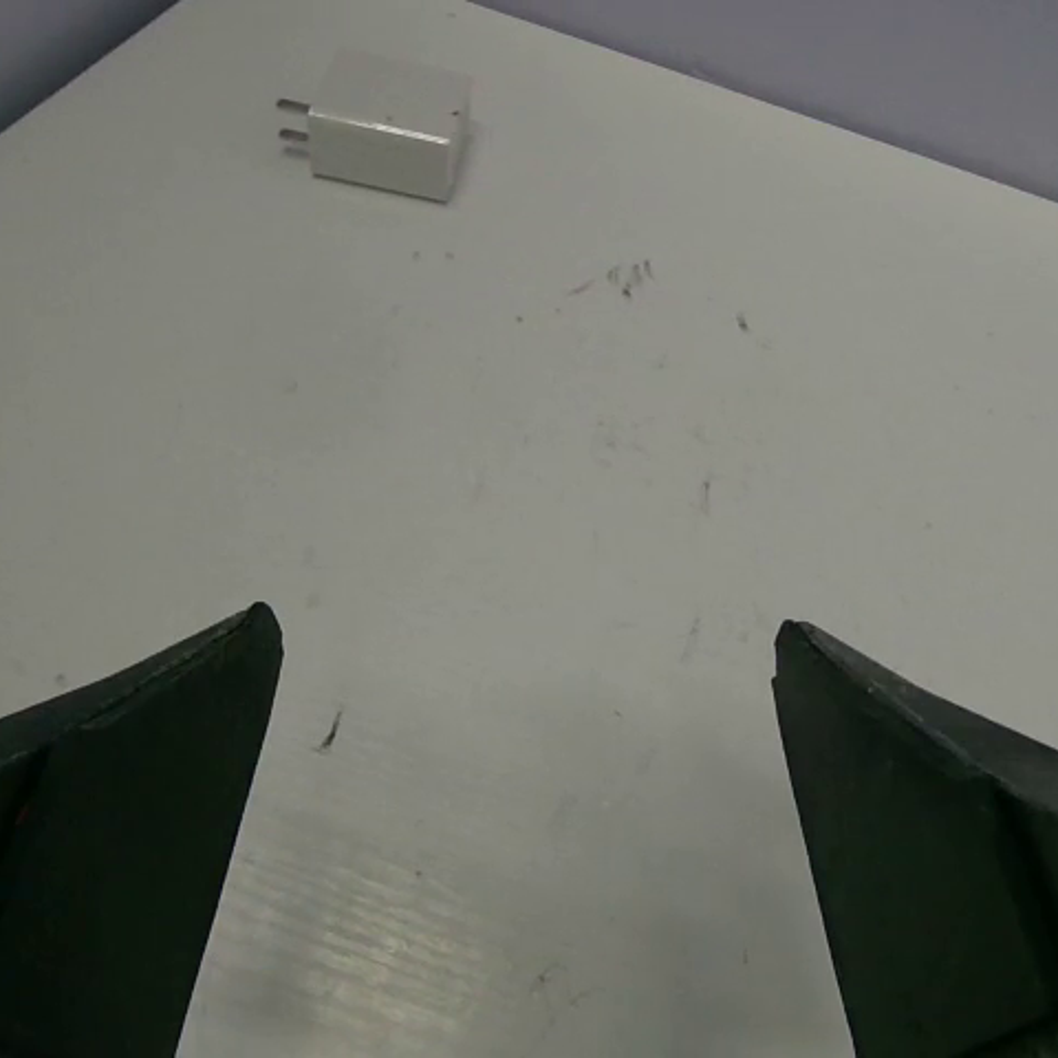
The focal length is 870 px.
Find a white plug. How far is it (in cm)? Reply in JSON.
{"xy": [389, 120], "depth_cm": 33.3}
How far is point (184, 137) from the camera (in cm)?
34.7
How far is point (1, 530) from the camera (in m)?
0.239
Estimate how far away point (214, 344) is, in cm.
29.0
